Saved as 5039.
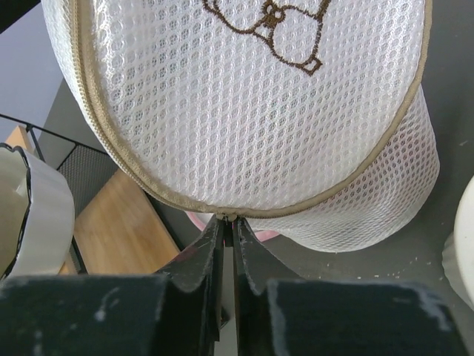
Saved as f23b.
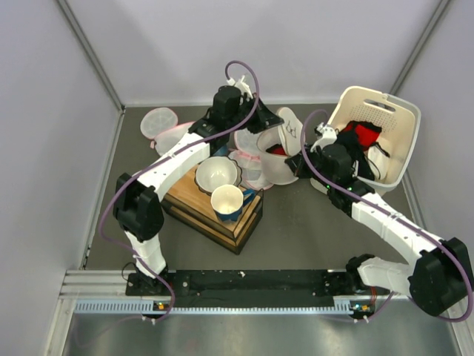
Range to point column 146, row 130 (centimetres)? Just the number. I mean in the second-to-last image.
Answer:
10
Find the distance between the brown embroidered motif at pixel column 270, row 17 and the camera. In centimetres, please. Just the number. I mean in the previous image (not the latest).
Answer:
10
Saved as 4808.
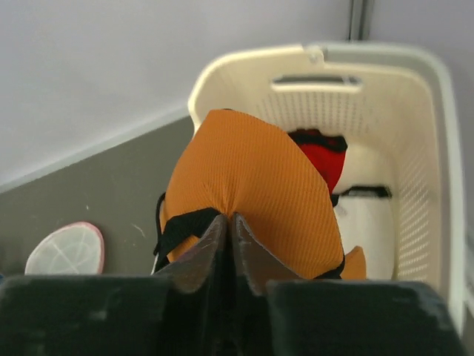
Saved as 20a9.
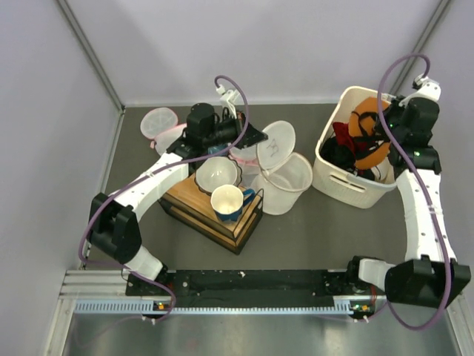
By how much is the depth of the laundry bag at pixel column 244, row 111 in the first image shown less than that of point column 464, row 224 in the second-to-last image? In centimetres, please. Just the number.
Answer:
11
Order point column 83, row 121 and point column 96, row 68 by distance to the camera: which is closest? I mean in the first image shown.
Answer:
point column 96, row 68
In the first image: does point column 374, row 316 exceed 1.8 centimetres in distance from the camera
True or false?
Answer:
True.
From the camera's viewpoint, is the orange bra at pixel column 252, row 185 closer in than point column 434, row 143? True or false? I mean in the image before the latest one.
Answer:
True.
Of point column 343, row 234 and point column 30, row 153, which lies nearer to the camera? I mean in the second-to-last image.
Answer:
point column 343, row 234
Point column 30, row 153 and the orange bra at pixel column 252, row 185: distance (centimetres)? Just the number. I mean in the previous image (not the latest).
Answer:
66
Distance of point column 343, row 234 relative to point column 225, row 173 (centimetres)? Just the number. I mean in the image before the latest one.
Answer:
26
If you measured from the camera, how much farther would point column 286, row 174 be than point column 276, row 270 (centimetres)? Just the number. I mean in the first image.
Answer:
5
